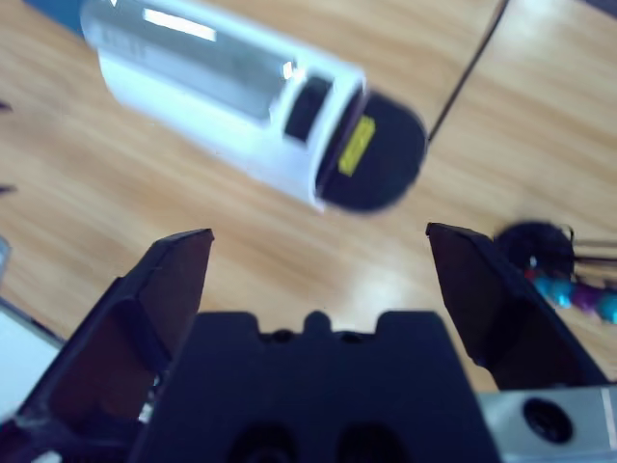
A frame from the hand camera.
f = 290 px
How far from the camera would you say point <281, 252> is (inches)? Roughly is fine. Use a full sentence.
Point <281, 252> has a depth from the camera of 17 in.
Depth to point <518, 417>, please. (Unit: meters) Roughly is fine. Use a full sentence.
Point <518, 417> appears at a camera distance of 0.04 m.
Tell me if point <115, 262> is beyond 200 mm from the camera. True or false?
True.
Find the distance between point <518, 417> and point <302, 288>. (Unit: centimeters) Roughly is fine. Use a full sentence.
The actual distance between point <518, 417> and point <302, 288> is close to 38 cm.
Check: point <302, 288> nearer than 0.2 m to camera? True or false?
False.
